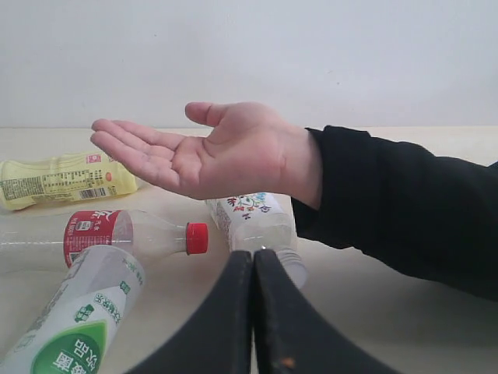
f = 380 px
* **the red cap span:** 2.8 cm
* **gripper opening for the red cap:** 2.0 cm
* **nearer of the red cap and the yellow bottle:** The red cap
